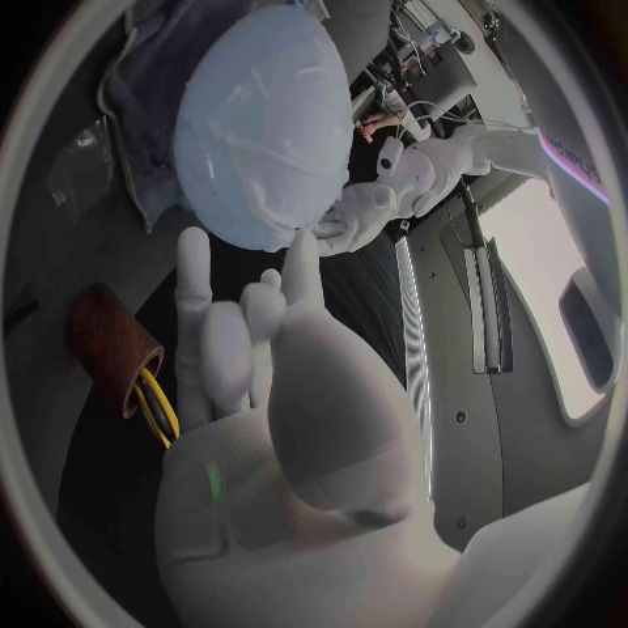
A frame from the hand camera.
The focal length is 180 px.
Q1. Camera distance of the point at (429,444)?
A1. Approximately 0.95 meters

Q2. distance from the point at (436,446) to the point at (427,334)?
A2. Approximately 0.82 meters

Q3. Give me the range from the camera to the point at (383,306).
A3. Approximately 1.48 meters

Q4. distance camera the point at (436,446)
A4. Approximately 0.90 meters

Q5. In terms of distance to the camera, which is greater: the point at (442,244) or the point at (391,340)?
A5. The point at (442,244)

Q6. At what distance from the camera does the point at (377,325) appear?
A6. Approximately 1.30 meters

